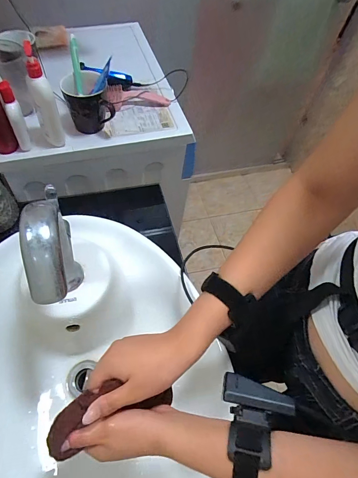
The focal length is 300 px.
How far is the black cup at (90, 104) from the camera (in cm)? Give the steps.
Edge pixels: (70, 74), (95, 134)
Real size ≈ 14.6 cm
Size in pixels = √((95 − 70)² + (134 − 74)²) = 65 px
Distance from the camera = focal length × real size / size in pixels = 300 × 14.6 / 65 = 67.4 cm
